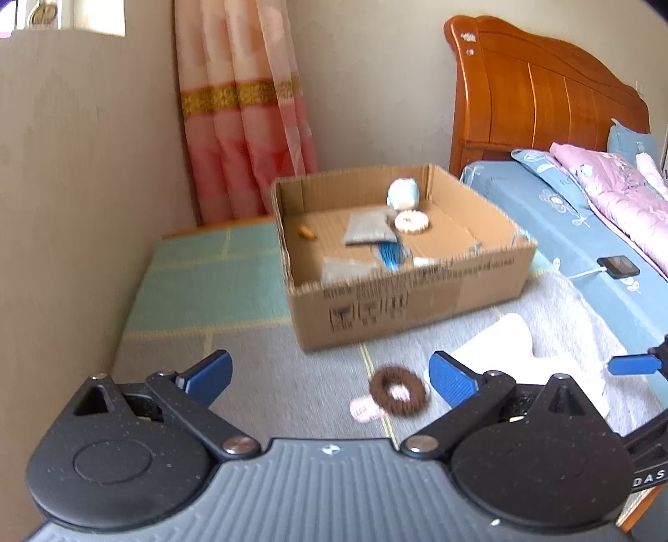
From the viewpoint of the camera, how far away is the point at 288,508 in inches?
1.69

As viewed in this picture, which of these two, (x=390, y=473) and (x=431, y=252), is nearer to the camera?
(x=390, y=473)

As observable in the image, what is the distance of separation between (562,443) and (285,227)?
1.358 feet

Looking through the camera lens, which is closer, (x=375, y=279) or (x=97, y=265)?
(x=375, y=279)

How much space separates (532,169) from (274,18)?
1.028 metres

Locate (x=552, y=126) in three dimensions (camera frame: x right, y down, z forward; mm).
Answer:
(992, -689, 993)

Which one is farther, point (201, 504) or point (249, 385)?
point (249, 385)

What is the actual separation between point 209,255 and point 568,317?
473 millimetres

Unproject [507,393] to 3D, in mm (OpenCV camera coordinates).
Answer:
(52, 33, 77)

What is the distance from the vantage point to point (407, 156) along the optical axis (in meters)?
1.215

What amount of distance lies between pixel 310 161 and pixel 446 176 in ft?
1.946

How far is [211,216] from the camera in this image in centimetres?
76.3

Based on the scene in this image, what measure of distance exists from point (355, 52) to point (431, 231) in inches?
36.59

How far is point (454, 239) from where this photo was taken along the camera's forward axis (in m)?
0.391

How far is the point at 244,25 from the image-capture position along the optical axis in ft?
1.707

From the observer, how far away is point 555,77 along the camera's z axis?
35.29 inches

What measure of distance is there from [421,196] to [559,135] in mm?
1162

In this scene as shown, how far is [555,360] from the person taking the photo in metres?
0.248

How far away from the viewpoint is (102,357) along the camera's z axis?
264 mm

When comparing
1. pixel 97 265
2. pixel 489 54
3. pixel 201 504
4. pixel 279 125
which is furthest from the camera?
pixel 489 54

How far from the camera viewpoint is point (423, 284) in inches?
10.18

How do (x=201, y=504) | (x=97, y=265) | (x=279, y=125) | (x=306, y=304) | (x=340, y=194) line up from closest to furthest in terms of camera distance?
(x=201, y=504) → (x=306, y=304) → (x=97, y=265) → (x=340, y=194) → (x=279, y=125)

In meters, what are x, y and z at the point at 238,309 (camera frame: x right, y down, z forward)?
(-0.100, 0.031, 0.329)
